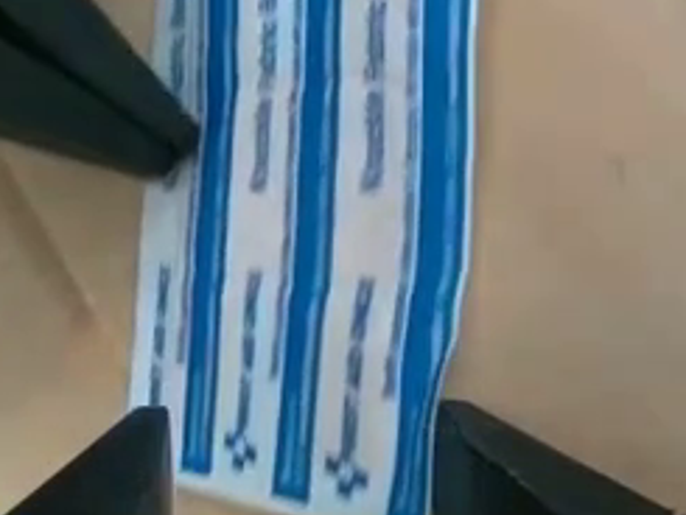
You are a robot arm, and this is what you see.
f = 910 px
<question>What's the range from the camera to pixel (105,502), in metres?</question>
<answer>0.076 metres</answer>
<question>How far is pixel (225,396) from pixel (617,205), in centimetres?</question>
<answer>5.8 centimetres</answer>
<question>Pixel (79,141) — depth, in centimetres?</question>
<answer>11.9 centimetres</answer>
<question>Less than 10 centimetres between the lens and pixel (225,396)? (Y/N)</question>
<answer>N</answer>
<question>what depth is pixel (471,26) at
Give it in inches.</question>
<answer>4.4 inches</answer>
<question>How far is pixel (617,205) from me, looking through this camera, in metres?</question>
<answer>0.102 metres</answer>
